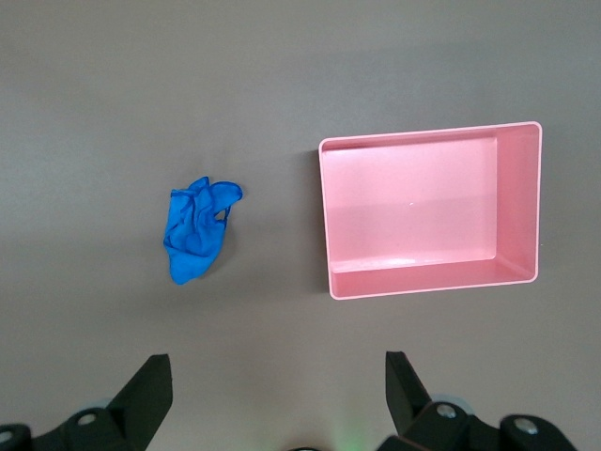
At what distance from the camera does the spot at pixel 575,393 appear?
About 0.692 metres
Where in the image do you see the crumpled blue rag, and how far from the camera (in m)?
200,228, 0.590 metres
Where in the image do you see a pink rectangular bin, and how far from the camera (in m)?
432,281, 0.576 metres
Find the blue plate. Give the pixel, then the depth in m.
Not visible
